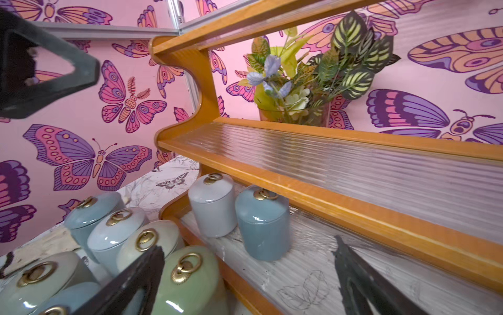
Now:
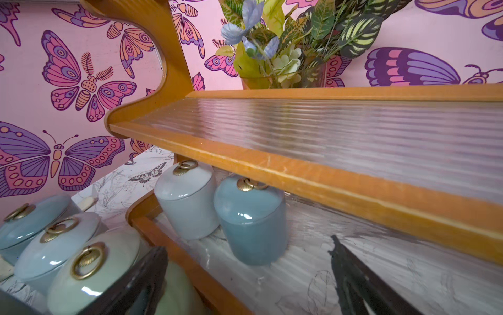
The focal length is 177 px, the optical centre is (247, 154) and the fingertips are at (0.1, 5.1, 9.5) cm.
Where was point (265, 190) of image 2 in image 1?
[274, 200]
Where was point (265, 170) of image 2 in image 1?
[277, 185]
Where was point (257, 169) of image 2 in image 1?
[272, 184]
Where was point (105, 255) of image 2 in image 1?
[157, 237]
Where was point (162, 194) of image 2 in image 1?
[194, 197]
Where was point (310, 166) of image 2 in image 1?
[314, 187]
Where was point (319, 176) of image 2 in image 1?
[320, 195]
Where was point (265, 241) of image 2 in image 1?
[272, 240]
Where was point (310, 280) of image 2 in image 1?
[306, 276]
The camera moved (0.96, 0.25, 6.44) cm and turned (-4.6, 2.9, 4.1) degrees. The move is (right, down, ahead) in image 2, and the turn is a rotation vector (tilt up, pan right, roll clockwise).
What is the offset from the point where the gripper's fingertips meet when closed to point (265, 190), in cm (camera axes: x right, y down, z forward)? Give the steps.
In image 1: (274, 200)
Lens distortion: small
Without the rotation = (274, 200) rotated by (4.6, -2.9, -4.1) degrees = (267, 183)
Disparity in y = 183 - 190 = -7 px, too small to triangulate
Estimated depth ≈ 17.1 cm
Right of the camera ≈ 1.8 cm
Down from the camera ≈ 3.2 cm
Offset = (right, down, depth) - fingertips = (1.8, 3.2, 17.1) - (0.1, 5.1, 9.5) = (1.7, -1.9, 7.6) cm
Between the fingers? no
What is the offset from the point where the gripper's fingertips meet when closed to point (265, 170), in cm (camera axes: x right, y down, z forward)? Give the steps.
In image 1: (277, 185)
Lens distortion: small
Without the rotation = (277, 185) rotated by (4.6, -2.9, -4.1) degrees = (269, 169)
Disparity in x = 269 - 265 = 4 px, too small to triangulate
Estimated depth ≈ 9.6 cm
Right of the camera = (x - centre x) × depth / focal length = (265 - 247) × 9.6 / 177 = 1.0 cm
Down from the camera = (y - centre y) × depth / focal length = (170 - 154) × 9.6 / 177 = 0.9 cm
Offset = (right, down, depth) - fingertips = (1.0, 0.9, 9.6) - (0.1, 5.1, 9.5) = (0.9, -4.2, 0.1) cm
Between the fingers? no
